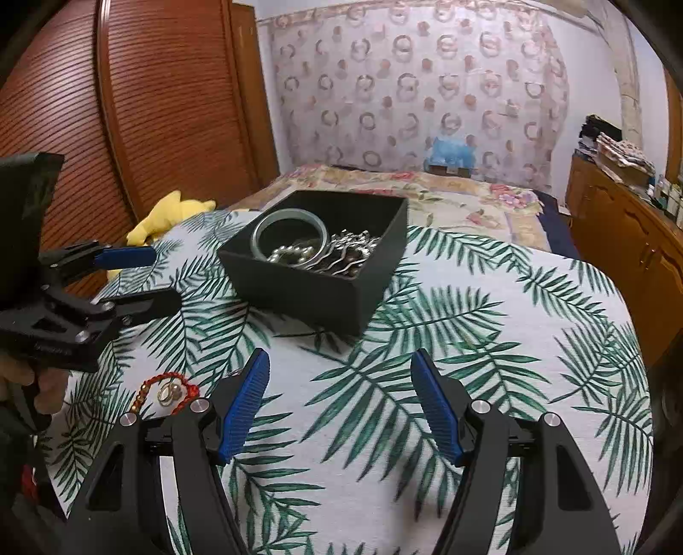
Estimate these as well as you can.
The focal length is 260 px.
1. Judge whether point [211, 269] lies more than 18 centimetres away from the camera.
yes
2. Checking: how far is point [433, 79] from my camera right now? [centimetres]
The depth is 134.5 centimetres.
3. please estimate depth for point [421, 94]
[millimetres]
It's 1459 millimetres away.
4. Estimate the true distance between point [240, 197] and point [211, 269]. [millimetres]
Around 1135 millimetres.
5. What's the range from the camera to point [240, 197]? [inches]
Its depth is about 49.6 inches.
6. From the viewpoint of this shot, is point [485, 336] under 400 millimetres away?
yes
